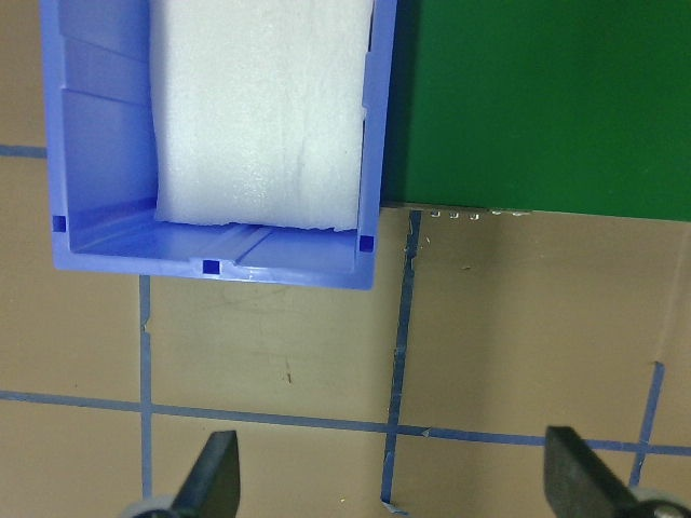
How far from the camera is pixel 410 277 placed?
45.0cm

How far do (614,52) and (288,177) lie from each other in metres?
0.248

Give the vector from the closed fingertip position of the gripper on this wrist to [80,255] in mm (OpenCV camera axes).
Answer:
(-180, -61, 152)

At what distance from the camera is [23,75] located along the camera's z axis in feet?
1.389

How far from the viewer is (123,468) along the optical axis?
1.650 ft

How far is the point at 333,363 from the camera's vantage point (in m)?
0.470

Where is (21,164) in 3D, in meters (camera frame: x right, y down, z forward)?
(-0.289, -0.085, 0.440)

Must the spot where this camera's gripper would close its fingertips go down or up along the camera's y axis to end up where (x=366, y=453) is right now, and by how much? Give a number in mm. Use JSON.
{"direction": "down", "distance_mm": 131}

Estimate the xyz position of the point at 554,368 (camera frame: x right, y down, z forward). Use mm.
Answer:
(191, 100, 464)

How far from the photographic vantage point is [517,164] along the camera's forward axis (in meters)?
0.354

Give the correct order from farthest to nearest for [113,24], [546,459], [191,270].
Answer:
[113,24]
[191,270]
[546,459]

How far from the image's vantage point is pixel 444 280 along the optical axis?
0.449 m

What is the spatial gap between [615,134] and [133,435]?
0.499m

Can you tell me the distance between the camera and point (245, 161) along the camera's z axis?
39.9 centimetres

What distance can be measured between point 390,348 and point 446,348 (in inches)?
2.04

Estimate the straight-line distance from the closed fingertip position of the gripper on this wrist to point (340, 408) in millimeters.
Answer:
331

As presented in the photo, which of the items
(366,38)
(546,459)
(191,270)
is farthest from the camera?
(366,38)

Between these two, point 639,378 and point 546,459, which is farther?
point 639,378

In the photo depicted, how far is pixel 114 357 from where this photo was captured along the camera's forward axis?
0.477 m

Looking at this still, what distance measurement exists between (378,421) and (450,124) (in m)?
0.285

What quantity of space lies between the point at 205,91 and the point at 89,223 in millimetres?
136

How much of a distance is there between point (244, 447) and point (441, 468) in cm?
19.4

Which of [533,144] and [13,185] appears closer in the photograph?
[533,144]

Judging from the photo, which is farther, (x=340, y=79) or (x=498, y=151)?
(x=340, y=79)

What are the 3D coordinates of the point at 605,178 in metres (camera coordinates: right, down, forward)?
(0.182, -0.058, 0.354)

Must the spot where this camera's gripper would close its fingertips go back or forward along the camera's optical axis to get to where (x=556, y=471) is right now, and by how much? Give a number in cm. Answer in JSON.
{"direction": "back", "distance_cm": 2.4}

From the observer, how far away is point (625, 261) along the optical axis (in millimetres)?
440
